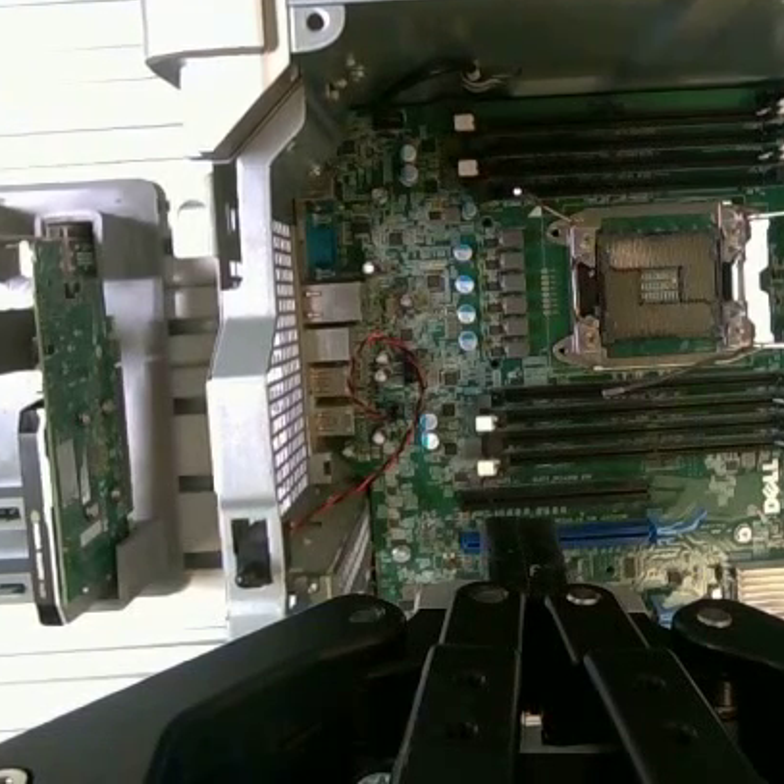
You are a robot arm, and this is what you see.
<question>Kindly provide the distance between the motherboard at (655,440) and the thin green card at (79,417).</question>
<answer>25.7 cm</answer>
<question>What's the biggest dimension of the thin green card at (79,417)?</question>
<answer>16.0 cm</answer>
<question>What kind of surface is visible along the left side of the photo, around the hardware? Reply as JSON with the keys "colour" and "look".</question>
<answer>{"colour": "white", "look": "flat, with thin dark lines across it"}</answer>
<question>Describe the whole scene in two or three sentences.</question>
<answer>A black gripper reaches in from the bottom of the view over an open metal computer case with a green circuit board inside. The board has a square metal-framed socket, long black slots, a blue slot and a twisted red and black wire. To the left, a green card stands in a grey holder on a pale surface.</answer>
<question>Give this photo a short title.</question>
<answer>Gripper over an open computer</answer>
